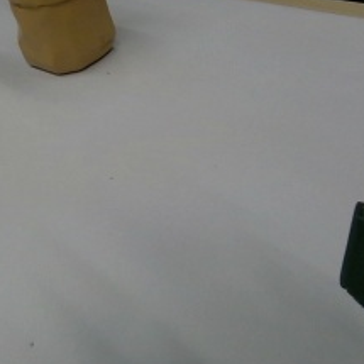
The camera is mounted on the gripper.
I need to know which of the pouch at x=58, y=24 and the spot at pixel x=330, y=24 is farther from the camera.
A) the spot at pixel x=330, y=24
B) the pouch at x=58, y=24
A
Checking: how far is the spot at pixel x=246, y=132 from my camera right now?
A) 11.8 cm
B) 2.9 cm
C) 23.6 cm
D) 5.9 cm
C
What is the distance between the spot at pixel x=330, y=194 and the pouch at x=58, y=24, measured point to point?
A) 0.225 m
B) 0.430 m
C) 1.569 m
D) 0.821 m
A
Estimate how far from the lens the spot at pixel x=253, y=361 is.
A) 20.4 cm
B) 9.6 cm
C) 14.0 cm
C
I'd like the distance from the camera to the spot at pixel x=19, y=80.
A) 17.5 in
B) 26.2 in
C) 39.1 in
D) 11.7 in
D
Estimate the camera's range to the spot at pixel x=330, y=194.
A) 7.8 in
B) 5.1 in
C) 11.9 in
A
